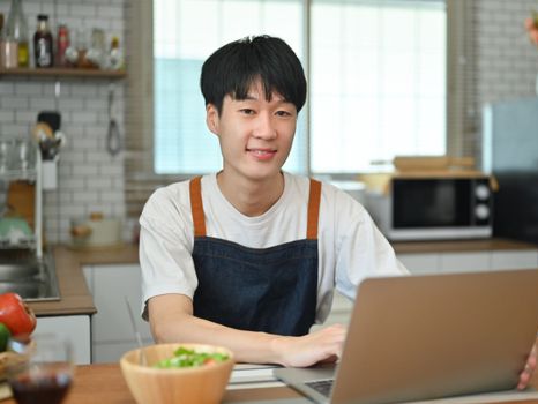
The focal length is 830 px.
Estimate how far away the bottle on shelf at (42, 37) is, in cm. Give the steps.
Endpoints: (42, 13), (44, 68)
Real size ≈ 24.5 cm
Apparent size = sqrt((44 - 42)^2 + (68 - 13)^2) = 55 px
Depth = focal length * real size / apparent size = 830 * 24.5 / 55 = 369.7 cm
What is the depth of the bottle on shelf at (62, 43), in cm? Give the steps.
Endpoints: (63, 24), (62, 66)
Real size ≈ 19.3 cm
Apparent size = sqrt((63 - 62)^2 + (66 - 24)^2) = 42 px
Depth = focal length * real size / apparent size = 830 * 19.3 / 42 = 381.4 cm
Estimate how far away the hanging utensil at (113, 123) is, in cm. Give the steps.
Endpoints: (113, 90), (110, 155)
Real size ≈ 31.4 cm
Apparent size = sqrt((113 - 110)^2 + (155 - 90)^2) = 65 px
Depth = focal length * real size / apparent size = 830 * 31.4 / 65 = 401.0 cm
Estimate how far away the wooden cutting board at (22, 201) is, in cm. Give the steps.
Endpoints: (32, 181), (32, 228)
Real size ≈ 20.8 cm
Apparent size = 228 - 181 = 47 px
Depth = focal length * real size / apparent size = 830 * 20.8 / 47 = 367.3 cm
